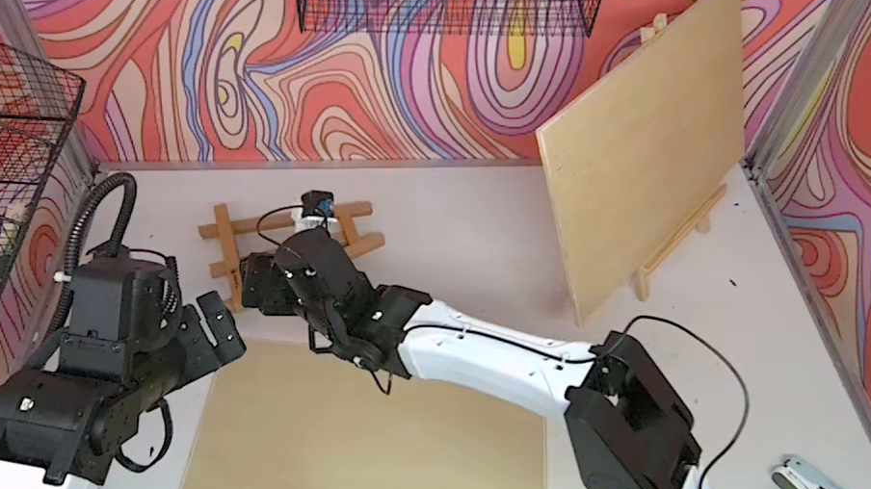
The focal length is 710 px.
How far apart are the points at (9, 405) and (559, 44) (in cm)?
90.6
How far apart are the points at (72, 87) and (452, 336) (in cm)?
57.5
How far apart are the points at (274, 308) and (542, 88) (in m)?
0.612
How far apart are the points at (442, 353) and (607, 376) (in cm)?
14.1
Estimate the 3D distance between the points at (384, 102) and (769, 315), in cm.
67.0
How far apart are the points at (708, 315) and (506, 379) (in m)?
0.575
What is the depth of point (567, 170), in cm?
80.3
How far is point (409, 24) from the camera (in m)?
1.073
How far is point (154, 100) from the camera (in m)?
1.162
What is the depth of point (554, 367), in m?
0.570
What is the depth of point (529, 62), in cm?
112.2
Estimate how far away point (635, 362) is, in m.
0.562
